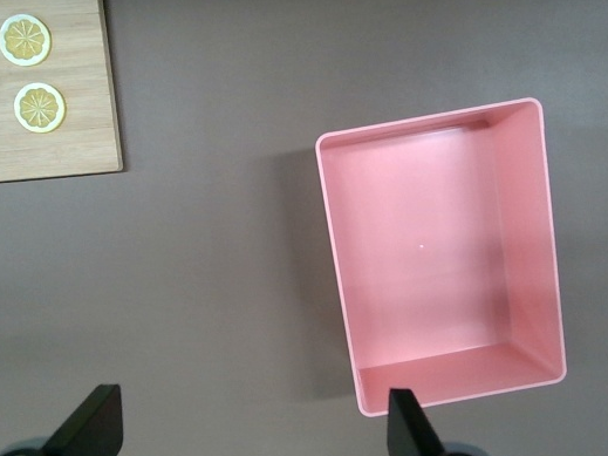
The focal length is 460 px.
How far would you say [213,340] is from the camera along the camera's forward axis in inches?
23.42

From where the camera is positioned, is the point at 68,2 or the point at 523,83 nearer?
the point at 68,2

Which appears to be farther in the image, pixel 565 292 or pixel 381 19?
pixel 565 292

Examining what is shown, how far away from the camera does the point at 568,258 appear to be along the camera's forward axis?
23.84 inches

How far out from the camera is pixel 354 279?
592mm

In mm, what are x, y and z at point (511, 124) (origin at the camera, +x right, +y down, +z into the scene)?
(242, -120, 536)

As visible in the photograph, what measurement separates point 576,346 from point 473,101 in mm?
360

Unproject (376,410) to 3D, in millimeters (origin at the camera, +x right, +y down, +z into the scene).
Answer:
(82, 207, 512)

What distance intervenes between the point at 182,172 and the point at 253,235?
119mm

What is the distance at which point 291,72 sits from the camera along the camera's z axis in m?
0.556

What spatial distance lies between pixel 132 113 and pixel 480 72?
434 millimetres

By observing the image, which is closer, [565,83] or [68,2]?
[68,2]

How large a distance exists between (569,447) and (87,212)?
731 mm

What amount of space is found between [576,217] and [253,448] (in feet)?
1.742

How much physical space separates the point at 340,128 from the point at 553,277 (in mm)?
300

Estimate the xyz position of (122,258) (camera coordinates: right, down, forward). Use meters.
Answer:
(-0.234, 0.039, 0.574)

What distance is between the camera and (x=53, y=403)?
23.39 inches

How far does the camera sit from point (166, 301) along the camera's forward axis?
58.5cm

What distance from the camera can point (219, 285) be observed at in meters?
0.586

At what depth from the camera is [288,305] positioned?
594mm

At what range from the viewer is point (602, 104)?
58.2 cm
